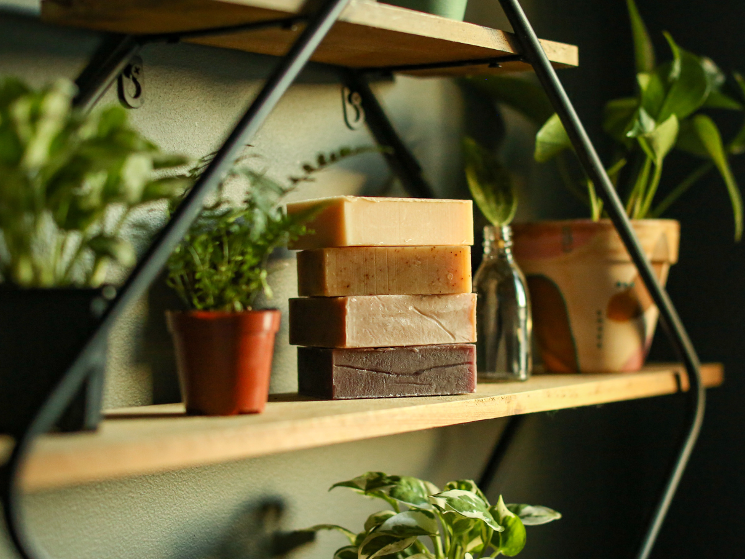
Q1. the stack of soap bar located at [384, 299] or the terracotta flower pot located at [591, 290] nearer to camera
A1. the stack of soap bar

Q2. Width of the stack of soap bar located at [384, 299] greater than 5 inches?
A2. no

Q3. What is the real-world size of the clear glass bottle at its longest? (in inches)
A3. roughly 3.4 inches

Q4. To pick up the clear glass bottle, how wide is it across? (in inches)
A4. roughly 1.2 inches

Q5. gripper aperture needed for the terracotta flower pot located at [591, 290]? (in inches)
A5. roughly 3.5 inches

